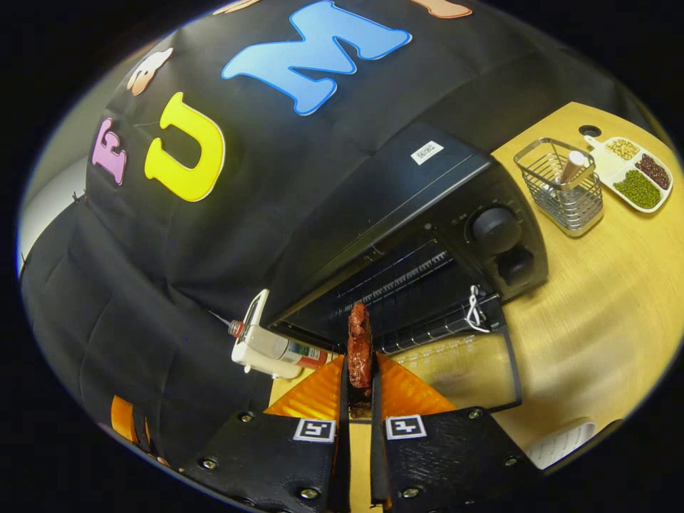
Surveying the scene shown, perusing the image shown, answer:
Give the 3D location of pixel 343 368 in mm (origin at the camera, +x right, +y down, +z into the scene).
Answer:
(0, 69, 112)

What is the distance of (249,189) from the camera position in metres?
0.520

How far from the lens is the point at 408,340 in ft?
0.810

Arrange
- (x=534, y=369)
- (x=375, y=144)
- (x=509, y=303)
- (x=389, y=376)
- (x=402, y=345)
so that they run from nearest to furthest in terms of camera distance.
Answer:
(x=389, y=376), (x=534, y=369), (x=509, y=303), (x=402, y=345), (x=375, y=144)

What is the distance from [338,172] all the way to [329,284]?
0.351 m

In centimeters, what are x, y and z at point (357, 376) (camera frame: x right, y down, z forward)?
(0.7, 6.7, 9.9)

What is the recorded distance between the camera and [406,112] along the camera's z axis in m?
0.346

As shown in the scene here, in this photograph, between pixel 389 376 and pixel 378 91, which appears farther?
pixel 378 91

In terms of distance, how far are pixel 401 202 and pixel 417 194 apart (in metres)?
0.017

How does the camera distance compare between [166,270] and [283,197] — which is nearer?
[283,197]

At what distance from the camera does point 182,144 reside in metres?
0.428

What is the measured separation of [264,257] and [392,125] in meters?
0.535

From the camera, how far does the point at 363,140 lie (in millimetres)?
406

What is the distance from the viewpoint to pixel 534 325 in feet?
0.536

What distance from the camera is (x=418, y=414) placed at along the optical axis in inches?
2.66

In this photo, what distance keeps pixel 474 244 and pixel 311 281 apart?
150 millimetres

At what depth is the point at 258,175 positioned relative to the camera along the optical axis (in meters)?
0.493

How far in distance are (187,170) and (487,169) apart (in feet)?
2.185

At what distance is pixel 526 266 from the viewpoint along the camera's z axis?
142 mm

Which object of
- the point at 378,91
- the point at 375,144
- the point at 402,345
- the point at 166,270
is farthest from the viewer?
the point at 166,270

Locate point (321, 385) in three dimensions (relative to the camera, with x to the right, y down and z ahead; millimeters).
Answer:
(-11, 71, 96)

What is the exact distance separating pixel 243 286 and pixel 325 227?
0.584m

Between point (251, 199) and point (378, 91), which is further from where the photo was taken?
point (251, 199)
